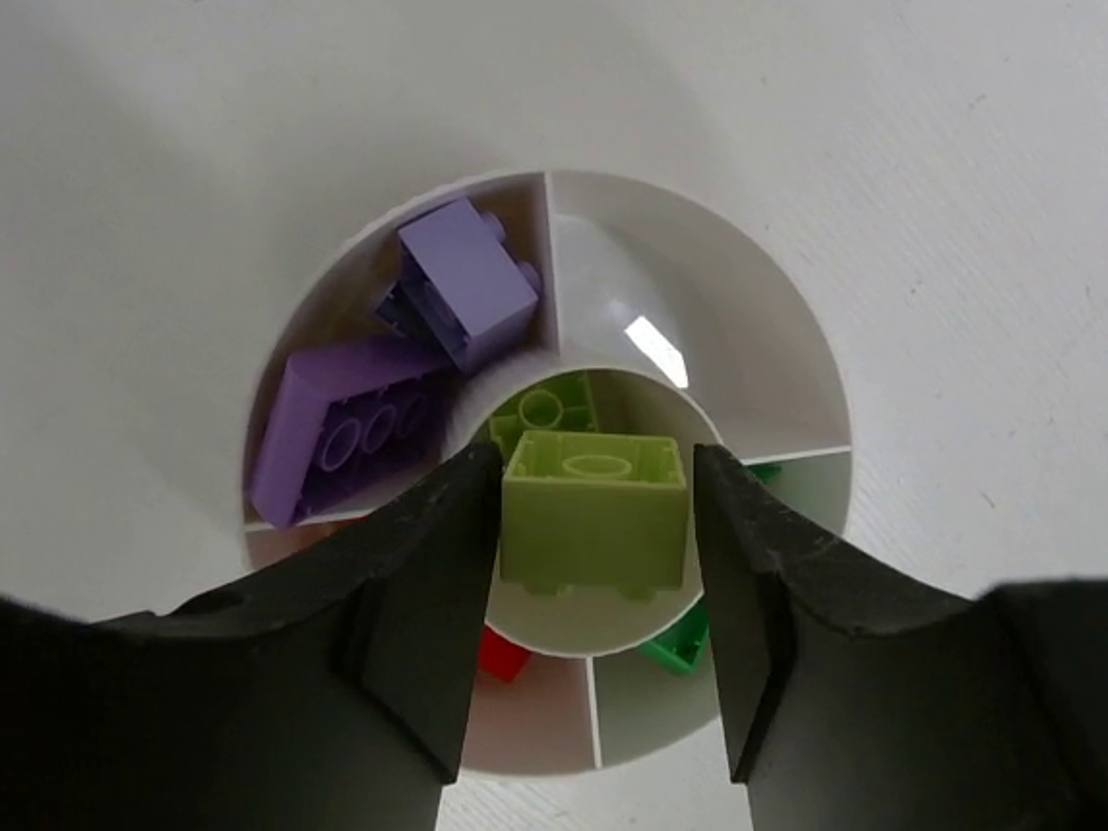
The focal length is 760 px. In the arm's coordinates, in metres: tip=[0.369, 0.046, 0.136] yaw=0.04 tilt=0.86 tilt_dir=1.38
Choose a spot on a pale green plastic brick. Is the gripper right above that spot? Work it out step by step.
Pale green plastic brick: at (597, 502)
Where the gripper would land: (591, 459)
Error right in the picture ~ -0.004 m
Error up in the picture ~ -0.003 m
Picture right, in the arm's axes = (cos(yaw), sin(yaw)) = (cos(0.04), sin(0.04)) = (0.999, 0.040)
Picture up, in the arm's axes = (-sin(yaw), cos(yaw)) = (-0.040, 0.999)
Move = error right * picture right + error up * picture up = -0.004 * (0.999, 0.040) + (-0.003) * (-0.040, 0.999) = (-0.004, -0.003) m
Target = tip + move = (0.369, 0.046) + (-0.004, -0.003) = (0.365, 0.043) m
Distance to move = sqrt((-0.004)**2 + (-0.003)**2) = 0.005 m
Lined up (within 0.02 m)? 0.005 < 0.02, so yes
